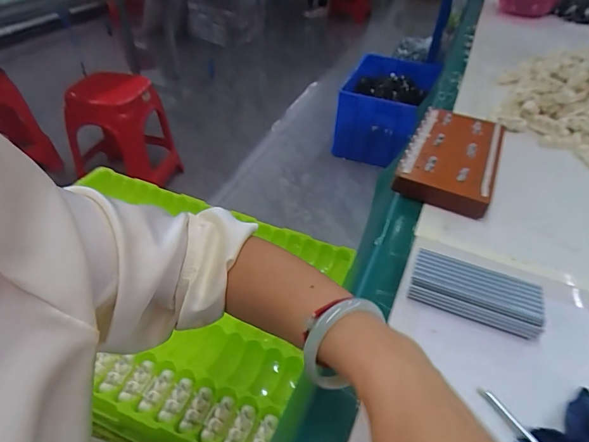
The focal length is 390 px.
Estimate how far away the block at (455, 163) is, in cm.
54.5
